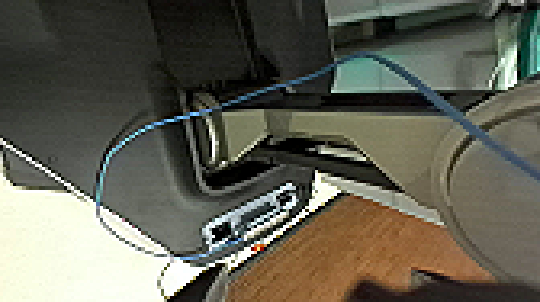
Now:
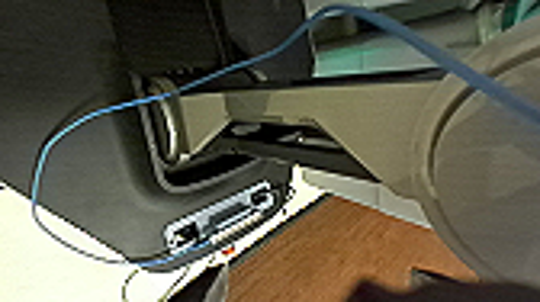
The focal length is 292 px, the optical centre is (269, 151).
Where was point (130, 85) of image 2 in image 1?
[176, 101]
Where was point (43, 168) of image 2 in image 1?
[105, 174]
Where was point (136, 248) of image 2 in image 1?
[179, 244]
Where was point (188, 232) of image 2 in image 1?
[223, 230]
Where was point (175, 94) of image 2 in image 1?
[217, 110]
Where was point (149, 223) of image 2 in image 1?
[189, 221]
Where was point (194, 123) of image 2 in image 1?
[235, 136]
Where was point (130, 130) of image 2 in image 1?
[176, 142]
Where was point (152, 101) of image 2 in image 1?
[197, 116]
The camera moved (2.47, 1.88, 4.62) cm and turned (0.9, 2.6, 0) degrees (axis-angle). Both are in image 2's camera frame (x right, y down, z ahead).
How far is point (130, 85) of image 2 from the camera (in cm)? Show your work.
In image 1: (176, 101)
Lens distortion: small
Corrected for the turn = (176, 101) rotated by (-0.9, -2.6, 0) degrees = (161, 105)
Parallax in x = 161 − 130 = 31 px
Pixels from centre = 161 − 269 = -108 px
Depth = (focal length × move right − pixels from centre × move ahead) / parallax = (292 × 2.47 − (-108) × 4.62) / 31 = (721.24 − (-498.96)) / 31 = 1220.2 / 31 = 39.4 cm
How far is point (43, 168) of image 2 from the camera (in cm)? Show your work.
In image 1: (105, 174)
Lens distortion: small
Corrected for the turn = (105, 174) rotated by (-0.9, -2.6, 0) degrees = (87, 179)
Parallax in x = 87 − 43 = 44 px
Pixels from centre = 87 − 269 = -182 px
Depth = (focal length × move right − pixels from centre × move ahead) / parallax = (292 × 2.47 − (-182) × 4.62) / 44 = (721.24 − (-840.84)) / 44 = 1562.08 / 44 = 35.5 cm
